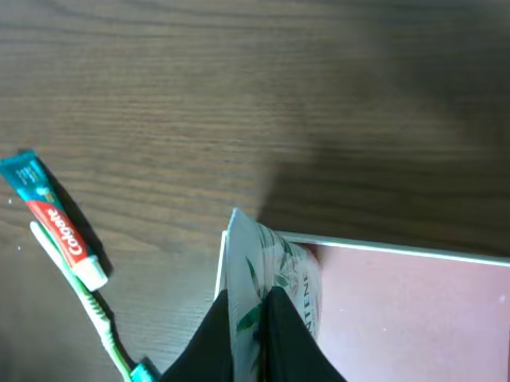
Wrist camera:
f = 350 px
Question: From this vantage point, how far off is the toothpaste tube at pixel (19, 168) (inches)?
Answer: About 12.1 in

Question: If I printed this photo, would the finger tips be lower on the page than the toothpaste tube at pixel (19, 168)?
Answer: Yes

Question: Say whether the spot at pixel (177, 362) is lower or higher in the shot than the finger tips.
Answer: Lower

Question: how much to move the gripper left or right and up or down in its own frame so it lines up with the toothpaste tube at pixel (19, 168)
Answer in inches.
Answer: Left: 8.3 in / down: 1.6 in

